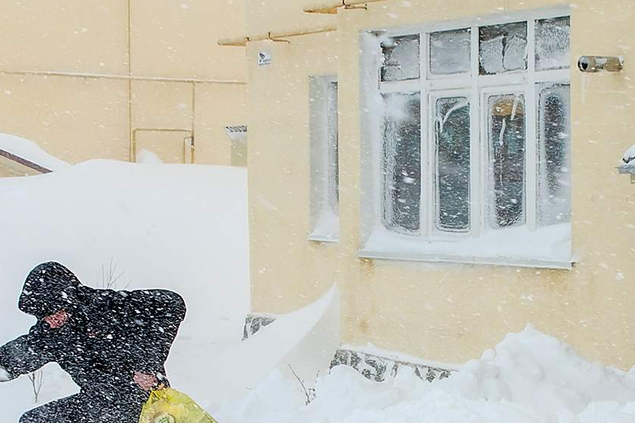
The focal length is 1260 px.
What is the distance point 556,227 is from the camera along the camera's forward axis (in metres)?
8.74

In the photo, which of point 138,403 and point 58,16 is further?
point 58,16

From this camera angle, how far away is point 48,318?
6016 mm

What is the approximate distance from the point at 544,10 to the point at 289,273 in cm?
392

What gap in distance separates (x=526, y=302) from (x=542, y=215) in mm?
636

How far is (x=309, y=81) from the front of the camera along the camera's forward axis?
11541 mm

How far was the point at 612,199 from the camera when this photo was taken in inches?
327

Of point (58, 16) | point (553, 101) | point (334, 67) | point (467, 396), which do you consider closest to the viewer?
point (467, 396)

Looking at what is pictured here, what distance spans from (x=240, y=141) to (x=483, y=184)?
10313 mm

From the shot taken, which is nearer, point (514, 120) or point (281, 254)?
point (514, 120)

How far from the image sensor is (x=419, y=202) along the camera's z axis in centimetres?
961

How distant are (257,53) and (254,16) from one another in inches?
17.0

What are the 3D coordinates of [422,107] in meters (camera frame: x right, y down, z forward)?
(0.78, -0.77, 9.44)

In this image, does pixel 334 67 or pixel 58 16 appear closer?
pixel 334 67

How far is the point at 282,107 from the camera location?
11.8 metres

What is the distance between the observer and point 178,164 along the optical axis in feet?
65.4

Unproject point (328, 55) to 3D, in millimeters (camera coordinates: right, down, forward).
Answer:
(98, -1393, 11303)

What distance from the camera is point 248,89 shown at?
11947 millimetres

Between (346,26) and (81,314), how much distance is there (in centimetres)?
456

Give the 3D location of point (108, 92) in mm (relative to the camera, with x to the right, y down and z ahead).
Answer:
(-3310, -1874, 19861)

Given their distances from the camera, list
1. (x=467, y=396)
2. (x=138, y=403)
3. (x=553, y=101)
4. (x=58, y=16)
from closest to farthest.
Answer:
(x=138, y=403)
(x=467, y=396)
(x=553, y=101)
(x=58, y=16)

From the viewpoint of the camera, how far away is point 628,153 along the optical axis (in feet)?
25.6

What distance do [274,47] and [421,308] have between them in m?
3.56
